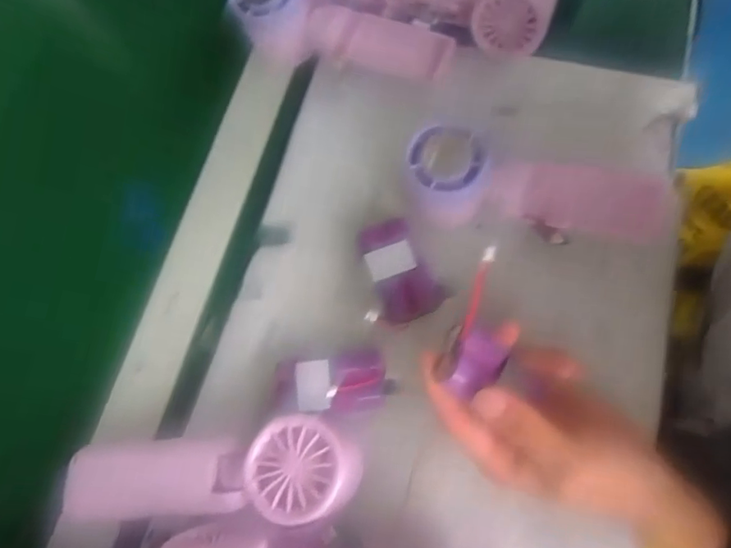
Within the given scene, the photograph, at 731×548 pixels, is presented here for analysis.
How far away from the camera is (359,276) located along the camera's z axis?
1.190 feet

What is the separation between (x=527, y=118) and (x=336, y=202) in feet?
0.497

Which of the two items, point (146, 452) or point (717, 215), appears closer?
point (146, 452)

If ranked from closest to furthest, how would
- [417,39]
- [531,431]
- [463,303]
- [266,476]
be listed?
[531,431] < [266,476] < [463,303] < [417,39]

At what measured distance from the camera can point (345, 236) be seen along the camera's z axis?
37.2 centimetres

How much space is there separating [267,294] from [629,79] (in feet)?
0.999

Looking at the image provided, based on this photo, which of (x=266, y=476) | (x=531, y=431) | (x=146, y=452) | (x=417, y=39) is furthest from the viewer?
(x=417, y=39)

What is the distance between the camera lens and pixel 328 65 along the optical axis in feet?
1.295

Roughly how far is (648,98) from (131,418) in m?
0.417

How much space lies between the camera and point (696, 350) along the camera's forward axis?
1.243 ft

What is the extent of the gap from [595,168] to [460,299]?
5.16 inches

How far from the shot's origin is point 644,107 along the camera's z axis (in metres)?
0.376

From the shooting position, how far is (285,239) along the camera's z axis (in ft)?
1.249

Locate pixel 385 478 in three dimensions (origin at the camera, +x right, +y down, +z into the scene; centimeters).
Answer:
(1.2, 12.5, 32.6)

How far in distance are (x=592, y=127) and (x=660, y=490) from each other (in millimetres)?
245

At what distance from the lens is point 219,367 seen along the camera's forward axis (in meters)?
0.353

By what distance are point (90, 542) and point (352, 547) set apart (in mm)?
174

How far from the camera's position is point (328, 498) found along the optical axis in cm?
27.6

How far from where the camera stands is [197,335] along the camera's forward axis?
374 millimetres

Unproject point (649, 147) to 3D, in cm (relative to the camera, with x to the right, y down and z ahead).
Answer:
(20.0, -8.9, 36.5)

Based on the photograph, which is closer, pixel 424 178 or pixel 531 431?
pixel 531 431

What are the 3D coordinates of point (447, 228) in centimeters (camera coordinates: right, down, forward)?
(5.6, -3.1, 36.4)

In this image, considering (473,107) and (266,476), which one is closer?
(266,476)
